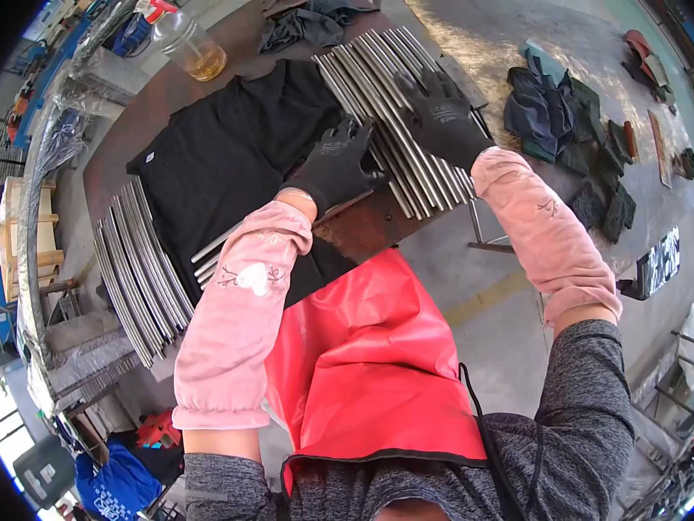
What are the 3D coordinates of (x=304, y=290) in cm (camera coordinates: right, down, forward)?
(-7.0, 4.8, 43.4)

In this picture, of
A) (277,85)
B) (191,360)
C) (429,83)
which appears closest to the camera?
(191,360)

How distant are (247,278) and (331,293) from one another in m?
0.318

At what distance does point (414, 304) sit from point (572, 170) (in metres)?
0.411

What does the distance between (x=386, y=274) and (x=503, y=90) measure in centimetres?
43.2

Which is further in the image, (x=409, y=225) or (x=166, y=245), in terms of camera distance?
(x=166, y=245)

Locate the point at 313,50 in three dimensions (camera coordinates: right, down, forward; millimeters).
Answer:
(-69, -394, 383)

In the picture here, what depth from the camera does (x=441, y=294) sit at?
3.641 ft

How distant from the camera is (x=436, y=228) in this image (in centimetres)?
106.1

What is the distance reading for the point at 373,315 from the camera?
507 millimetres

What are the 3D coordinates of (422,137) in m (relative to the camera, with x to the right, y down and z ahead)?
(0.102, -0.171, 0.331)

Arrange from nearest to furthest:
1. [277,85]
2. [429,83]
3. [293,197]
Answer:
[293,197] < [429,83] < [277,85]

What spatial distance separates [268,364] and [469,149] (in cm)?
50.6

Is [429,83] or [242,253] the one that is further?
[429,83]

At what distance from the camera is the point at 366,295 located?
0.520m

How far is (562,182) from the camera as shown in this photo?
1.185 feet

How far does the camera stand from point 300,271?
42.6 centimetres

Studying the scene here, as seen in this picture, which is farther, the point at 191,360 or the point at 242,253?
the point at 242,253

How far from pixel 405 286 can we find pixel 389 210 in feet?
0.490

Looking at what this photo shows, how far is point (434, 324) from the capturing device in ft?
1.491

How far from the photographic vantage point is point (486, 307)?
1085 millimetres

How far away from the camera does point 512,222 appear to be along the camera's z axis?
0.283 metres

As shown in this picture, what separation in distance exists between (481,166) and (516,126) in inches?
7.40
